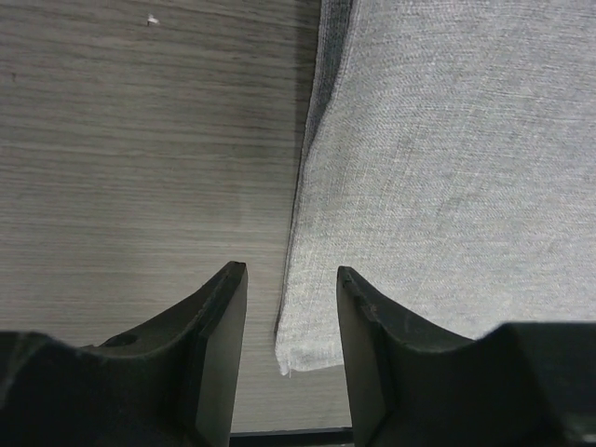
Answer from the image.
Q1. Would you say pixel (548, 326) is behind pixel (556, 190), depth-wise, from the camera's view? Yes or no?
A1. No

Q2. Would you say pixel (66, 24) is behind pixel (99, 192), depth-wise, from the camera's view? Yes or no?
A2. No

Q3. Would you say pixel (170, 51) is behind pixel (91, 287), depth-wise, from the camera's view? Yes or no?
A3. No

Q4. How far back from the lens is pixel (186, 344), in inches? Reply in plain English.
A4. Somewhere near 2.7 in.

Q5. Checking: how far is pixel (91, 287) from pixel (186, 344), in inches? Reply in plain English.
A5. About 5.5 in.

Q6. How far are pixel (66, 24) and pixel (170, 51) from each other, in inches? Reply in plain English.
A6. It's about 1.2 in.

